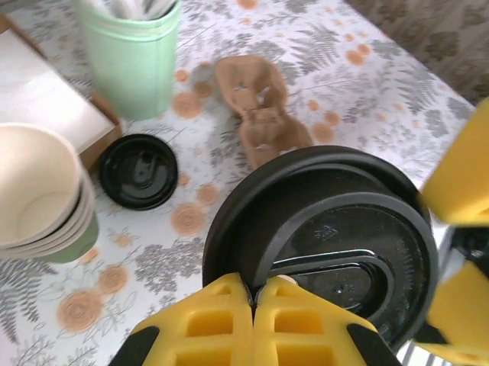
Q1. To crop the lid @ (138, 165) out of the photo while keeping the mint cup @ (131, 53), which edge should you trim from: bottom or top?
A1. Bottom

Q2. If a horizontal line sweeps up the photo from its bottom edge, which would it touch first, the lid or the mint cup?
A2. The lid

